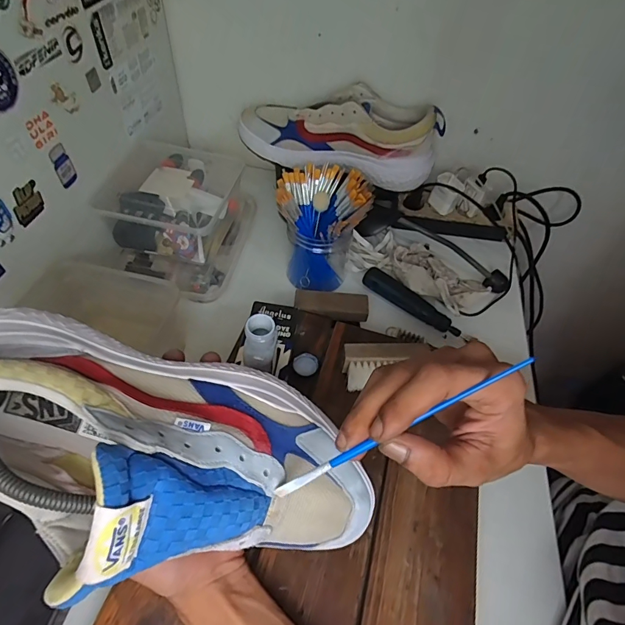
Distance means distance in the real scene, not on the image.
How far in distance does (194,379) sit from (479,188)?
520mm

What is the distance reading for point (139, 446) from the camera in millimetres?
200

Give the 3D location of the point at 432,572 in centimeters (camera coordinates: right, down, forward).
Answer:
(10.2, 22.2, 34.0)

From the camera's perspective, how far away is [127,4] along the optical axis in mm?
502

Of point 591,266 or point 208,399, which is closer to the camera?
point 208,399

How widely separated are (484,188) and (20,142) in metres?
0.585

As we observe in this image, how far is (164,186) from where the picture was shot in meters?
0.529

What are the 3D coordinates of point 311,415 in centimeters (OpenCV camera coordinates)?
(-0.1, 7.6, 29.5)

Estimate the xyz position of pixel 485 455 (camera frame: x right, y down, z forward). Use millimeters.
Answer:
(99, 82, 229)

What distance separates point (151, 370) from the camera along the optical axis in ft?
0.869

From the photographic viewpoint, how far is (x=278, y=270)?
0.594 m

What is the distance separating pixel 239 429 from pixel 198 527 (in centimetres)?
6.2

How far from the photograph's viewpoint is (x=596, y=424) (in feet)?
1.024

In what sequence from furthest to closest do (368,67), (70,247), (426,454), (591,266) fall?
1. (591,266)
2. (368,67)
3. (70,247)
4. (426,454)

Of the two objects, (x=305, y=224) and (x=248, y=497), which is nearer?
(x=248, y=497)

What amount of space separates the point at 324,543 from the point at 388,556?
0.334 ft

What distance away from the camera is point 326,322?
0.501 metres

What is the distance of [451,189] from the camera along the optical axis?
0.600 m

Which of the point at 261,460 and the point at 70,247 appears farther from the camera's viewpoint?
the point at 70,247

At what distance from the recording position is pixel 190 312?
51.9 centimetres

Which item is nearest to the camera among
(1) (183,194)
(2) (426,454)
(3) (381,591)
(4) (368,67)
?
(2) (426,454)

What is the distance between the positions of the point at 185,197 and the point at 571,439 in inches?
19.42

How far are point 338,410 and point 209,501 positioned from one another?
22.3 cm
